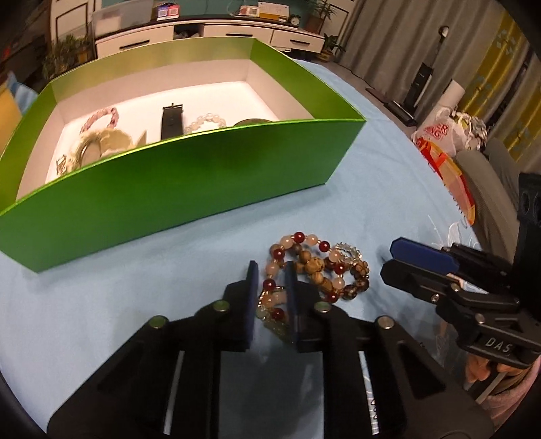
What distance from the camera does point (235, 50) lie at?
0.664 feet

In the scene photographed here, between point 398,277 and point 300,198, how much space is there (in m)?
0.10

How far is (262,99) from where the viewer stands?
22.5 centimetres

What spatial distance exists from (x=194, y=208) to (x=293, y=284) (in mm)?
74

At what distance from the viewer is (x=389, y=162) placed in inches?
9.16

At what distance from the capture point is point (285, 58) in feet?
0.53

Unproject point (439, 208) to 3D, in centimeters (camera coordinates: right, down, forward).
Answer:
(23.4, -0.8, 21.8)

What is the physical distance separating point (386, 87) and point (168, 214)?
245.1 centimetres

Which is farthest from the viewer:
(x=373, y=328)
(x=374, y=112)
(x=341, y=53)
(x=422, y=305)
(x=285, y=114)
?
(x=341, y=53)

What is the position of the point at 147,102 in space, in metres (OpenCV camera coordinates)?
(-0.147, -0.134, 0.191)

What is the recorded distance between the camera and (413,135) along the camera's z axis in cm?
91.2

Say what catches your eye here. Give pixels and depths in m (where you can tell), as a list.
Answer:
- bead bracelets (314, 266)
- green box (189, 189): 0.105 m

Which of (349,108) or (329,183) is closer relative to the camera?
(349,108)

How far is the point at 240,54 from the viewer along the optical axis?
21.0 centimetres

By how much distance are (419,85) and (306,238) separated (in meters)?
2.02

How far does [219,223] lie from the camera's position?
139 mm

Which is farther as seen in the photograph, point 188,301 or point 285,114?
point 285,114

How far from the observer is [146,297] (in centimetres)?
10.2
